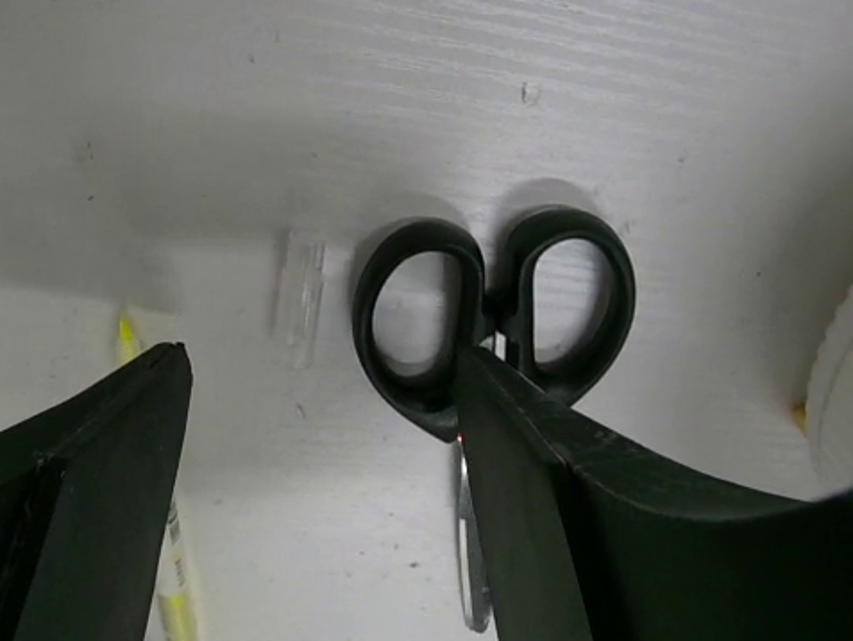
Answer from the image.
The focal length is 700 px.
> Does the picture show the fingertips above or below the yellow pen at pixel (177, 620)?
above
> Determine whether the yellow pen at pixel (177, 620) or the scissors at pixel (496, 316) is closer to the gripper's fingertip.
scissors
